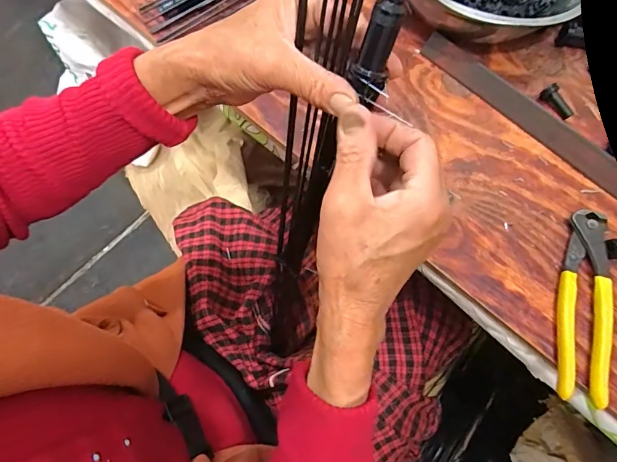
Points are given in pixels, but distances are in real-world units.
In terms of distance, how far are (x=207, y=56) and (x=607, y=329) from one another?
378 mm

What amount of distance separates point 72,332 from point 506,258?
0.35 meters

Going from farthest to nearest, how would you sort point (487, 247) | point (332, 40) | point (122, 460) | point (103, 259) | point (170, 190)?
point (103, 259) > point (170, 190) > point (487, 247) > point (332, 40) > point (122, 460)

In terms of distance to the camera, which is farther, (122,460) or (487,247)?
(487,247)

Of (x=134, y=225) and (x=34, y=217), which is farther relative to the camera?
(x=134, y=225)

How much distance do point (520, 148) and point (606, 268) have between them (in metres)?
0.14

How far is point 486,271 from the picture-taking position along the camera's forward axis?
1.231ft

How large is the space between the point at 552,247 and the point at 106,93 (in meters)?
0.39

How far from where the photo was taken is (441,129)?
42.9cm

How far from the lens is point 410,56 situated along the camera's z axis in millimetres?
462

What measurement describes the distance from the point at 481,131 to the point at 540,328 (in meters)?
0.20

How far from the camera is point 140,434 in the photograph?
25.3 cm

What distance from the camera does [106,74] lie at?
0.939 ft

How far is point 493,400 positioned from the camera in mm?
1015

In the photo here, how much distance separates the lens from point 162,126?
0.995 ft

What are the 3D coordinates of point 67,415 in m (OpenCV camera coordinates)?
(-0.120, 0.092, 0.206)

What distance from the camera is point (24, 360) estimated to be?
0.584 ft

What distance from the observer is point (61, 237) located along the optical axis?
125.6cm

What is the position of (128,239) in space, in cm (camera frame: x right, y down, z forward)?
(-54.6, 2.5, 125.4)

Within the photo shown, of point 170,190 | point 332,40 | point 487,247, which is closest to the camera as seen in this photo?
point 332,40

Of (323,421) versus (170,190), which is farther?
(170,190)

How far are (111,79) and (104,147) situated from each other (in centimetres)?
5.4

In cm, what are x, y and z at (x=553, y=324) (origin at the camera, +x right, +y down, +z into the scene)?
(21.2, 8.1, 35.7)
